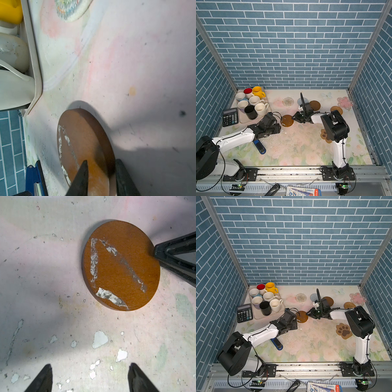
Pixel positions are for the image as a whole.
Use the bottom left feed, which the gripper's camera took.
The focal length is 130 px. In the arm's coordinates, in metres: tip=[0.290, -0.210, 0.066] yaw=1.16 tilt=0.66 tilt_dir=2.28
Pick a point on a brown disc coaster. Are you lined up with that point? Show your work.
Brown disc coaster: at (120, 267)
Going straight down, the gripper lands at: (72, 347)
Gap right in the picture ≈ 0.057 m
Gap up in the picture ≈ 0.088 m
Picture right, in the arm's axes = (cos(yaw), sin(yaw)) = (cos(1.16), sin(1.16)) = (0.399, 0.917)
Picture up, in the arm's axes = (-sin(yaw), cos(yaw)) = (-0.917, 0.399)
Move = gap right × picture right + gap up × picture up = 0.057 × (0.399, 0.917) + 0.088 × (-0.917, 0.399) = (-0.058, 0.087) m
Goal = tip + move = (0.290, -0.210) + (-0.058, 0.087) = (0.232, -0.123) m
Length of the move = √((-0.058)² + 0.087²) = 0.105 m
Lined up (within 0.02 m)? 0.105 ≥ 0.02, so no
